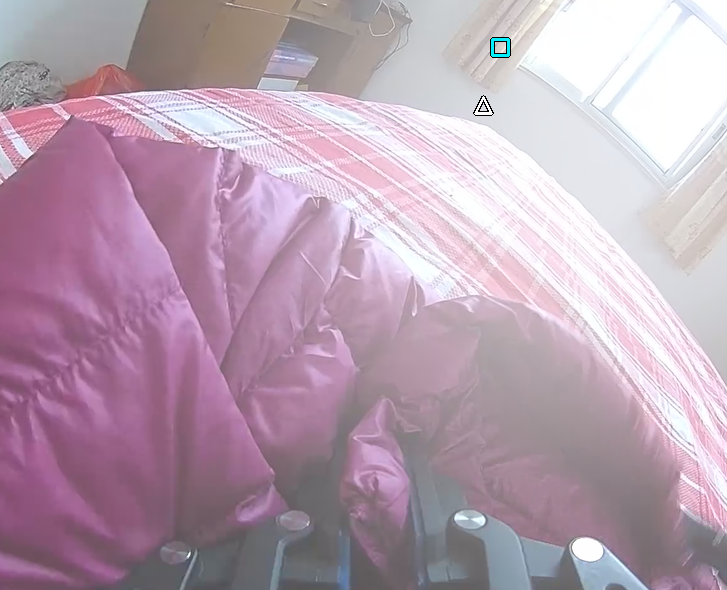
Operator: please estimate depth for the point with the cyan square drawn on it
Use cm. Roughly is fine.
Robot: 146 centimetres
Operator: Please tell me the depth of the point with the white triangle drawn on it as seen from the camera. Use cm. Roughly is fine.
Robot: 171 centimetres
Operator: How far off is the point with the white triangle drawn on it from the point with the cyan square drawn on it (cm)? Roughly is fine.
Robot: 33 centimetres
